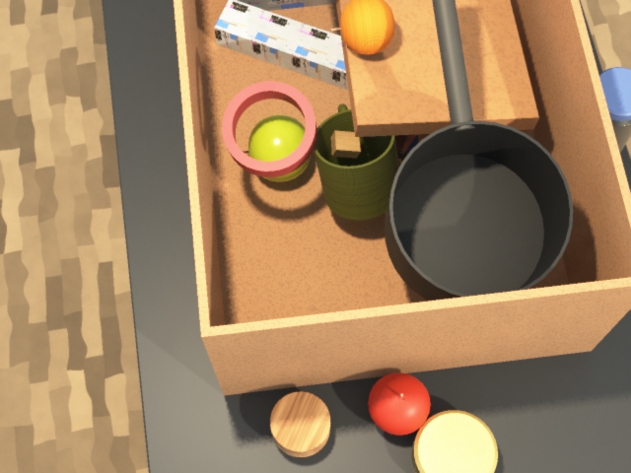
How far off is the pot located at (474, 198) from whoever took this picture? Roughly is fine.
I'd say 40 inches.
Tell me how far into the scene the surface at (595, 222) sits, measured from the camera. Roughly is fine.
I'd say 39 inches.
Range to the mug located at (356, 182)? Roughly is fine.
40 inches, roughly.
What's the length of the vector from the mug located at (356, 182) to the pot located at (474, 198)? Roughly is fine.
My estimate is 5 inches.
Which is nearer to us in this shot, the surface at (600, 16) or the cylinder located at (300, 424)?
The cylinder located at (300, 424), by the look of it.
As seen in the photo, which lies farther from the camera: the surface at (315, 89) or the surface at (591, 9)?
the surface at (591, 9)
